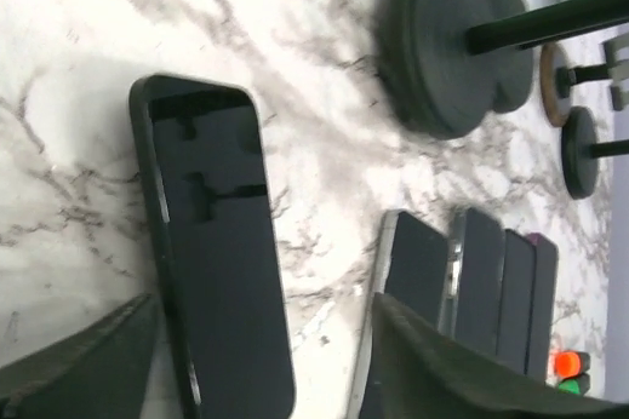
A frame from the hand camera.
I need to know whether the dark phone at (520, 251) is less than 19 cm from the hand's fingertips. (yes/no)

No.

